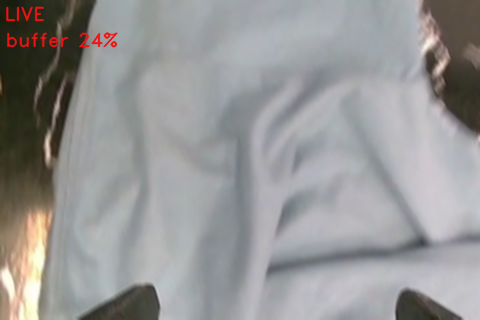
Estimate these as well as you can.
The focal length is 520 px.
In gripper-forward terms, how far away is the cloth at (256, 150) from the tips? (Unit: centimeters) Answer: ~17.3 centimetres
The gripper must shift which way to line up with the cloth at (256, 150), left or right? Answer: left
